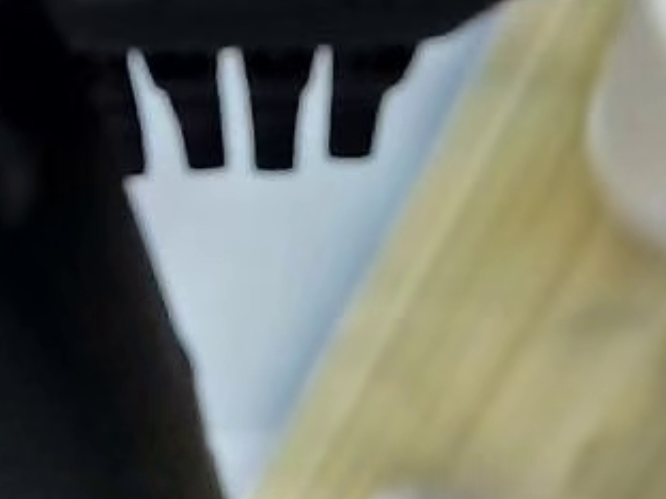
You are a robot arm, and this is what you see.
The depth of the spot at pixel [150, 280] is 71 mm.
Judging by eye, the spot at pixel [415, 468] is 333 mm from the camera.
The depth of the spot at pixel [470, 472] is 322 mm.
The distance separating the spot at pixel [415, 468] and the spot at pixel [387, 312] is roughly 78 mm.
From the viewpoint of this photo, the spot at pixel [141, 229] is 71 mm away.
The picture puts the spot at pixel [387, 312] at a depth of 318 mm.
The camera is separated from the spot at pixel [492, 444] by 316 mm.
